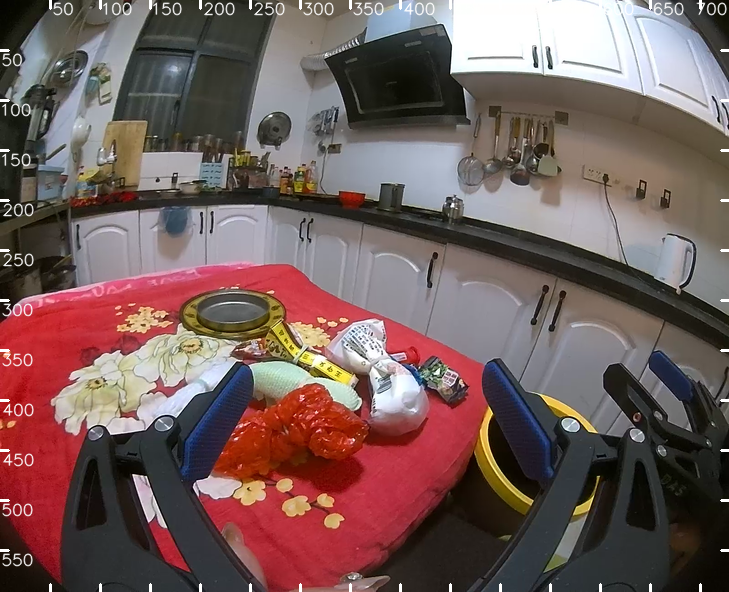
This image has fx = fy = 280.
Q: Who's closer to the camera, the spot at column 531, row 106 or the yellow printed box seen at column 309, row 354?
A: The yellow printed box seen at column 309, row 354, it seems.
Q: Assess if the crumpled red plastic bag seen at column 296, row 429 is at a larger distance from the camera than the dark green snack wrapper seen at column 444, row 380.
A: no
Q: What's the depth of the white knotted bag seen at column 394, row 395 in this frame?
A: Roughly 0.263 m.
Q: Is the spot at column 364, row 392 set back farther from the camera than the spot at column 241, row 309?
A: no
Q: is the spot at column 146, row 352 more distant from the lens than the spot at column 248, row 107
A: no
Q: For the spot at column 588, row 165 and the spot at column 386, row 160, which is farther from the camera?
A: Farther: the spot at column 386, row 160
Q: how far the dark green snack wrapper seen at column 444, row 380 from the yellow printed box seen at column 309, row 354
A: My estimate is 0.186 m.
